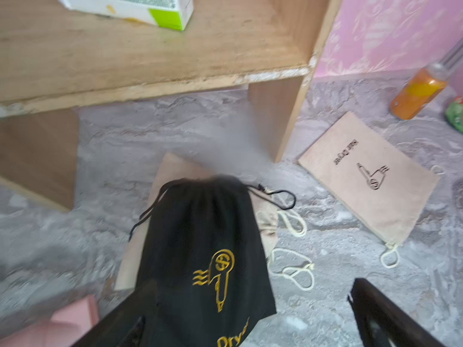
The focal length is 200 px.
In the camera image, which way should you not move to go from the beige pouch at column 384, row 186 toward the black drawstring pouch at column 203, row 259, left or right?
right
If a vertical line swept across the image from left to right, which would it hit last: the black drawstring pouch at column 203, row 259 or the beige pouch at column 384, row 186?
the beige pouch
